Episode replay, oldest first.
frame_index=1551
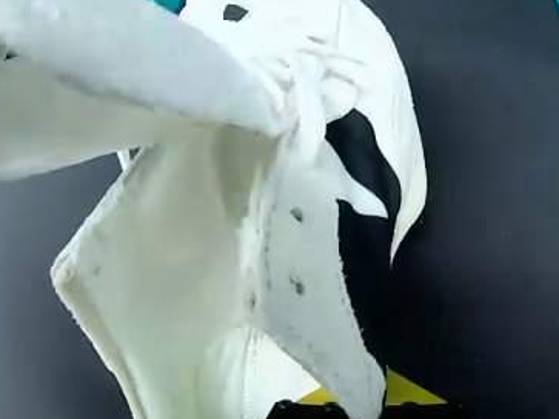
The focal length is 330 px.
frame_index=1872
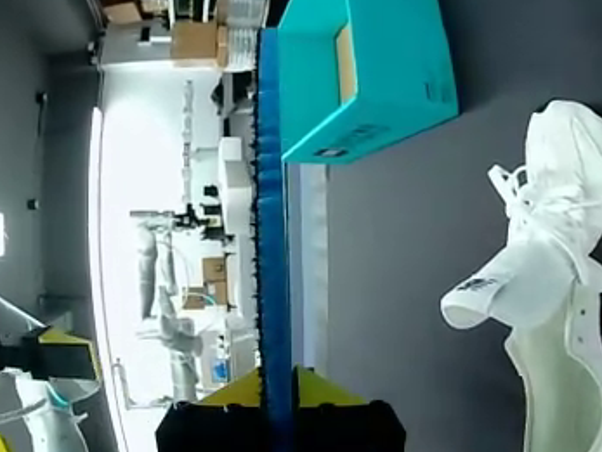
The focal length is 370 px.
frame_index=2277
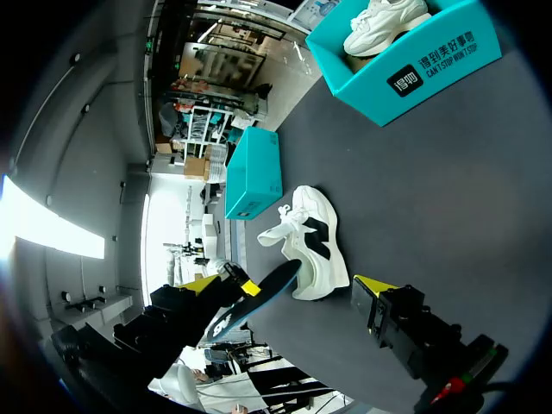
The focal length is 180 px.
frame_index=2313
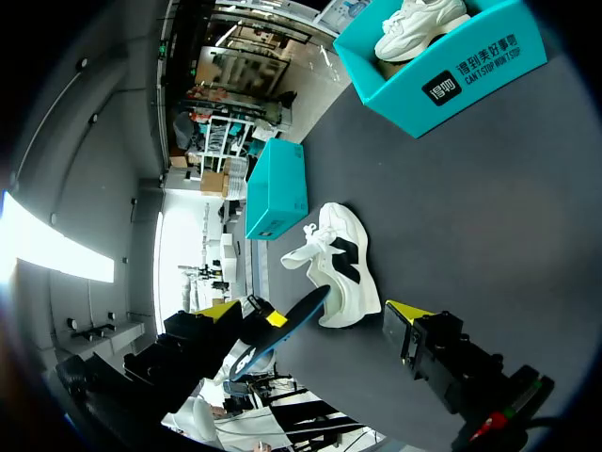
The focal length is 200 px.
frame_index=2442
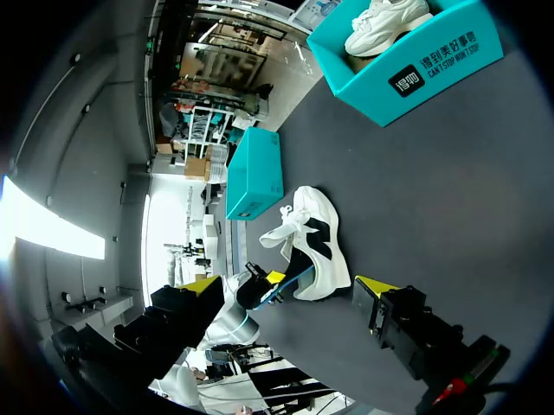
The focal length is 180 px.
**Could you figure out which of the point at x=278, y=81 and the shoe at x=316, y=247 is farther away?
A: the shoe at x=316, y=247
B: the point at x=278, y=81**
B: the point at x=278, y=81

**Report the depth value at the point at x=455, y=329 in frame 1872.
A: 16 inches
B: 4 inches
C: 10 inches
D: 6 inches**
A: 16 inches

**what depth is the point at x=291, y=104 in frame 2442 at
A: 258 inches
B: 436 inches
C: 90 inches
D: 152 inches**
C: 90 inches

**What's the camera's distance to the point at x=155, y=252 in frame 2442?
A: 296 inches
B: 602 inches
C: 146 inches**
C: 146 inches

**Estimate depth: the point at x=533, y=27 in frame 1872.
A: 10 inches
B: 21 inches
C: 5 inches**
A: 10 inches

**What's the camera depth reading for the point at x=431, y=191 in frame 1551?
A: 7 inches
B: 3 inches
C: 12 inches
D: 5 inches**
A: 7 inches

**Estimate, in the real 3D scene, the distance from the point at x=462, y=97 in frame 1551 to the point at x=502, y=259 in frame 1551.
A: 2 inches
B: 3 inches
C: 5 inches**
C: 5 inches

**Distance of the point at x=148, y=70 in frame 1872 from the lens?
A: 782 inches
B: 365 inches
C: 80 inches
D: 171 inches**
D: 171 inches

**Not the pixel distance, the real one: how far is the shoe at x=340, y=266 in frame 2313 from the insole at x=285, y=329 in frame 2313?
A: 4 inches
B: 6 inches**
B: 6 inches

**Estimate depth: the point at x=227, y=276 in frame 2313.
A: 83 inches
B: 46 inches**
A: 83 inches

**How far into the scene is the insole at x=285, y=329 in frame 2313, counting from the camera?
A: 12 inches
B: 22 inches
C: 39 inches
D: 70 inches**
A: 12 inches

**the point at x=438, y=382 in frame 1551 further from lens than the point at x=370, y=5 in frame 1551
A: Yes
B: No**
B: No

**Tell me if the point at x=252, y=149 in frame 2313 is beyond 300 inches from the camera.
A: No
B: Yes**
A: No

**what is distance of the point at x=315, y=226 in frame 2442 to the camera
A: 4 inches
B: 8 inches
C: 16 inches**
C: 16 inches

